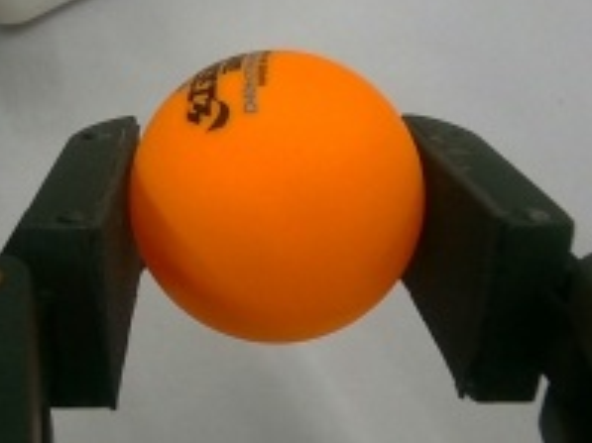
Estimate the camera's range to the spot at [147, 358]. I need it in cm. Round it. -> That's 18 cm.
What distance separates the spot at [498, 227] from the camera? I need it in cm. Round it. -> Close to 8 cm.
Need depth of the orange ball at [275, 194] from the camera. I need it in cm. Round it. -> Roughly 8 cm.
